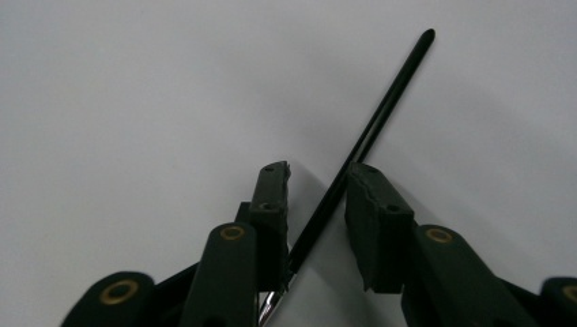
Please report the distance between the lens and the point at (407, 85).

4.8 inches.

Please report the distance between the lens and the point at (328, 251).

4.2 inches.

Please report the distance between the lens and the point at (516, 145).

4.4 inches.

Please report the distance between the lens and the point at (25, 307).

4.4 inches.

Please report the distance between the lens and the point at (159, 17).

5.7 inches.

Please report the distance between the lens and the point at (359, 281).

4.1 inches.

